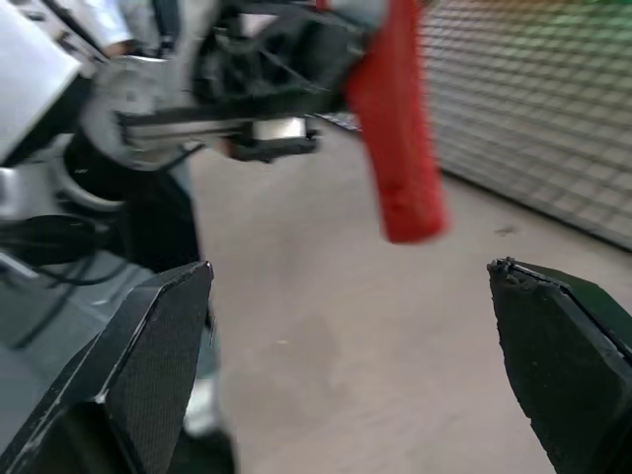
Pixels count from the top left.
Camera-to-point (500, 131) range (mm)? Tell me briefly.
From the viewpoint of this photo, point (500, 131) is 237 mm away.
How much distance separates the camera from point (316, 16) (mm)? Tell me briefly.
The distance from the camera to point (316, 16) is 105 mm.
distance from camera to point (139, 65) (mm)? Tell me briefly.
From the viewpoint of this photo, point (139, 65) is 224 mm away.
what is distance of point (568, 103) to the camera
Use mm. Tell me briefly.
Point (568, 103) sits 225 mm from the camera.
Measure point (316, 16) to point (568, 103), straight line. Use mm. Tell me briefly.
The actual distance between point (316, 16) and point (568, 103) is close to 191 mm.
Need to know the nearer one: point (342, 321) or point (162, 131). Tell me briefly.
Of point (342, 321) and point (162, 131), the one in front from the camera's view is point (162, 131).
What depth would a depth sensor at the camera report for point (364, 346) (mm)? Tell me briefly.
From the lens, point (364, 346) is about 202 mm away.
